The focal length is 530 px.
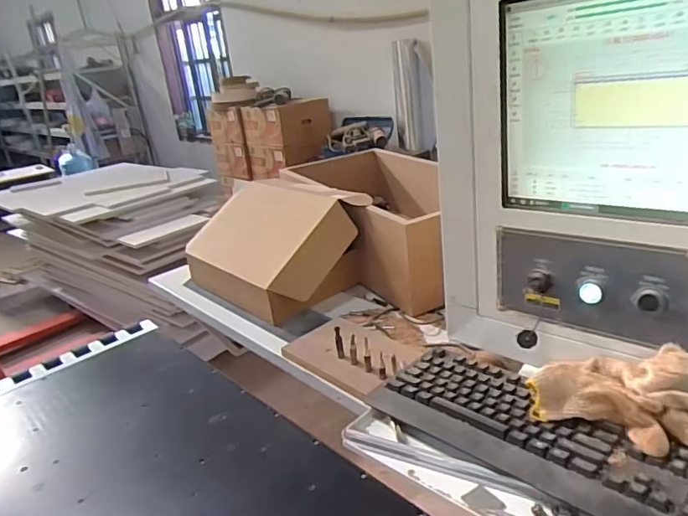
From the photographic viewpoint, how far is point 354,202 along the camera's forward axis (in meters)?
1.119

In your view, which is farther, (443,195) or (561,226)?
(443,195)

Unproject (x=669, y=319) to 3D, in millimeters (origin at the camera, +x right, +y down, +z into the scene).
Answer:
(361, 68, 587)

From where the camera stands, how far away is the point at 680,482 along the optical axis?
1.690 ft

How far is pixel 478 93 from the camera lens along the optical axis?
2.159 feet

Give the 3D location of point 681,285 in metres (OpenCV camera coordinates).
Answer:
(0.365, 0.029, 0.572)

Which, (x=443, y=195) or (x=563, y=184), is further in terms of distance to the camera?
(x=443, y=195)

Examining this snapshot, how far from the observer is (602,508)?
513 millimetres

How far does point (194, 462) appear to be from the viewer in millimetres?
998

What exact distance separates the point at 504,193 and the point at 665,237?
19.1 centimetres

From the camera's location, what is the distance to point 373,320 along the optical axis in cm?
106.5

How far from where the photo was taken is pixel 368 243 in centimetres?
113.9

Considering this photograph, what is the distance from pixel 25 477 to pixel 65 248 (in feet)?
5.452

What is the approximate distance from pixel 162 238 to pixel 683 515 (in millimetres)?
2481

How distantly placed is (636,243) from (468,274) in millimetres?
229

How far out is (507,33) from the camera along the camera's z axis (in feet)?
2.017

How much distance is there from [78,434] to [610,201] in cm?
111.8

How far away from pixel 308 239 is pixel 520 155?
0.562m

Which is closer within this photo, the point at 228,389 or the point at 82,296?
the point at 228,389

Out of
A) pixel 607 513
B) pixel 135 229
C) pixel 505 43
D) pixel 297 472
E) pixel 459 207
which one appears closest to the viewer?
pixel 607 513

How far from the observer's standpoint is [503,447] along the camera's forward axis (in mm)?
599

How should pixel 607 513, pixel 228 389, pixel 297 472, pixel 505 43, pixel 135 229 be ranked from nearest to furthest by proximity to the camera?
1. pixel 607 513
2. pixel 505 43
3. pixel 297 472
4. pixel 228 389
5. pixel 135 229

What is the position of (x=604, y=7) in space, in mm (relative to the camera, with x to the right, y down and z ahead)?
(266, -255, 541)
